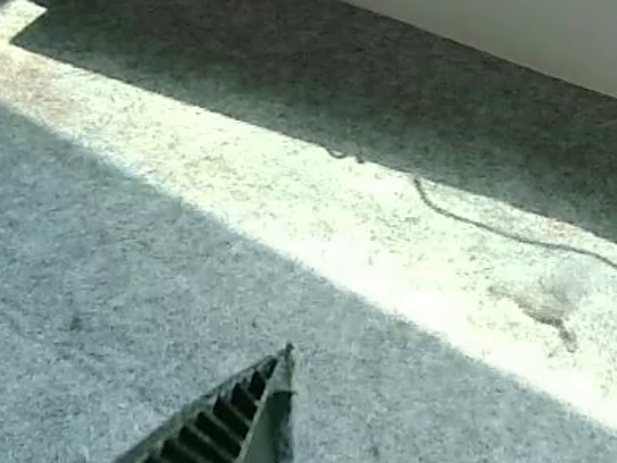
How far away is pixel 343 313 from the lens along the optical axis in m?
0.297

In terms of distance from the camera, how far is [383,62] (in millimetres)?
422

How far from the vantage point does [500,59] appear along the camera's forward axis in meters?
0.431

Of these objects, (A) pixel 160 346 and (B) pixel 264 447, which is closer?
(B) pixel 264 447

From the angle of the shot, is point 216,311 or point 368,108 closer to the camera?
point 216,311

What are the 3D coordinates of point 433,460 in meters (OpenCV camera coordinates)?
(0.045, 0.082, 0.254)

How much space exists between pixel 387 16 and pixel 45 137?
0.222m

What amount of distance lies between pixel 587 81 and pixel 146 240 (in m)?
0.268

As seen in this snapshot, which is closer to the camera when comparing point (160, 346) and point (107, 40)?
point (160, 346)

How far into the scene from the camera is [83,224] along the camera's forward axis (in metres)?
0.322

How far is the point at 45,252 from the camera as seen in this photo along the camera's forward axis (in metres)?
0.309

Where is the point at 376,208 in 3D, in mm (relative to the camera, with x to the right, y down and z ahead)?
(32, -11, 340)

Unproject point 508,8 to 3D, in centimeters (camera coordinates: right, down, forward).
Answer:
(11.4, -12.7, 41.6)

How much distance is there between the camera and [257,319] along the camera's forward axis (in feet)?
0.958

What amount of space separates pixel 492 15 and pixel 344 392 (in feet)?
0.846

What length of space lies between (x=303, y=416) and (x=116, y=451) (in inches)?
2.66

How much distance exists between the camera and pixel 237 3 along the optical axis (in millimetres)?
455

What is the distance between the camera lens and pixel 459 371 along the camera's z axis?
11.03 inches

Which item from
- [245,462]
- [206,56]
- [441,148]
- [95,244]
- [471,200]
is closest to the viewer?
[245,462]

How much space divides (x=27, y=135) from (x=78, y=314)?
0.387 feet

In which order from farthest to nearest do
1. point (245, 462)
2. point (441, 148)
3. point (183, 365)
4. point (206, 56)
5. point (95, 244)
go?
point (206, 56) → point (441, 148) → point (95, 244) → point (183, 365) → point (245, 462)

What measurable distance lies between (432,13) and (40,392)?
0.313 meters

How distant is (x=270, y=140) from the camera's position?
1.213 feet
